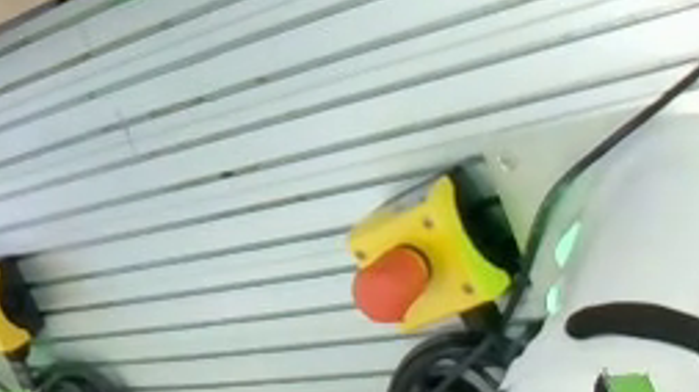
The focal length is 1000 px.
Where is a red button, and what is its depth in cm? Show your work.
Location: (396, 280)
Opposite edges: (364, 311), (420, 254)
Apparent span = sqrt((420 - 364)^2 + (311 - 254)^2) = 80 px
Physical span: about 4.8 cm
Distance from the camera = focal length * physical span / apparent span = 1000 * 4.8 / 80 = 60.0 cm
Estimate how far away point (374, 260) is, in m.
0.598
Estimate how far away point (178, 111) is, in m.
0.741
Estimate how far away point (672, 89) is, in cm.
52.9
